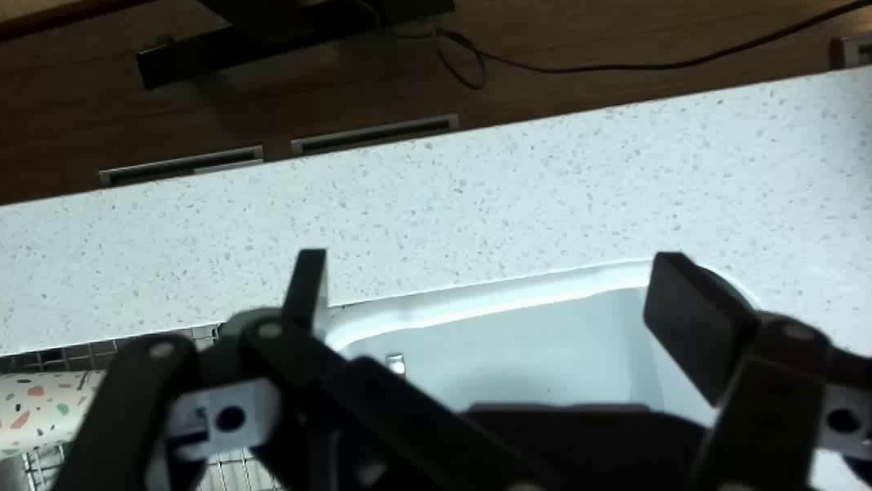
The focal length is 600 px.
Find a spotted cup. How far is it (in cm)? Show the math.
Location: (23, 414)
Endpoints: (28, 372), (29, 451)
Size in the image = sqrt((29 - 28)**2 + (451 - 372)**2) = 79 px
Physical size ~ 7.3 cm
Distance = focal length * physical size / size in the image = 600 * 7.3 / 79 = 55.4 cm
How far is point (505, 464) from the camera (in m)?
0.074
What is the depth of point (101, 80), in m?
1.355
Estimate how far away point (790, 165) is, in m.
0.368
